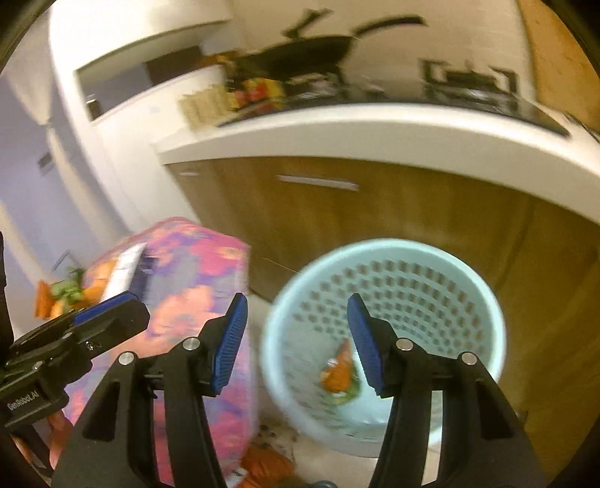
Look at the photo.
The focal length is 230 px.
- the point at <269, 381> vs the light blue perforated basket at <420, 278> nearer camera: The point at <269, 381>.
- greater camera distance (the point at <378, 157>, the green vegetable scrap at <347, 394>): The green vegetable scrap at <347, 394>.
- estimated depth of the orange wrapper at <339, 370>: 0.359 m.
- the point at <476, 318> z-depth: 0.211 m.
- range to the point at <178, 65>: 0.947 m.
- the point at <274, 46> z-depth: 0.376 m.
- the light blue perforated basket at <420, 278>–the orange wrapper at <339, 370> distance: 0.209 m.
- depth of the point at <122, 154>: 0.601 m.
